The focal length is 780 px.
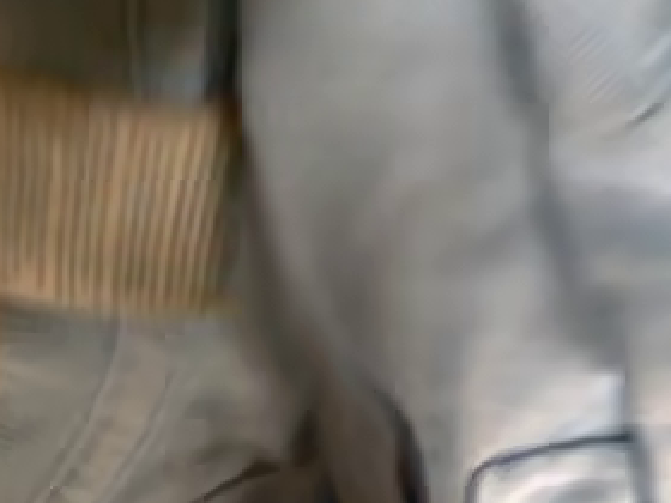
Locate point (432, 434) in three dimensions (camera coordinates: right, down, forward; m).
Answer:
(0.015, 0.028, 0.116)

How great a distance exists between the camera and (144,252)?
97mm

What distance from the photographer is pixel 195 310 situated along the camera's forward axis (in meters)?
0.102

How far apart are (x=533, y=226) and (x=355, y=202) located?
24mm

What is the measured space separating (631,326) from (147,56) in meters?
0.074

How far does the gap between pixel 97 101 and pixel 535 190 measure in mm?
53

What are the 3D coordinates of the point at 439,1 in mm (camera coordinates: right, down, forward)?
(11, -27, 85)

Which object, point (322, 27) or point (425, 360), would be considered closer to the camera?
point (322, 27)

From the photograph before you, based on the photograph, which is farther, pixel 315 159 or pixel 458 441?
pixel 458 441

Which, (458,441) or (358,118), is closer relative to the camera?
(358,118)

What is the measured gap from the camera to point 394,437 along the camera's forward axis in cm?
11.5

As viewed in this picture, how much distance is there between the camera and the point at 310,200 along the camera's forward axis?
0.313 feet

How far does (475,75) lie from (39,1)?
47 millimetres

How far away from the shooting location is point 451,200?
0.099m

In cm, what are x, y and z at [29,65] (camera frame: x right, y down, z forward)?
(-3.2, -1.9, 8.6)

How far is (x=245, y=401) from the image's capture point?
0.111 m

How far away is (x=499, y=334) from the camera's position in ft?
0.359

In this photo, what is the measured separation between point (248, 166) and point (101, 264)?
0.022m

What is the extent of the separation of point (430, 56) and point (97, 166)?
3.9 cm

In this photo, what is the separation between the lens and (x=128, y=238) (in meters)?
0.096

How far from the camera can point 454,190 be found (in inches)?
3.87
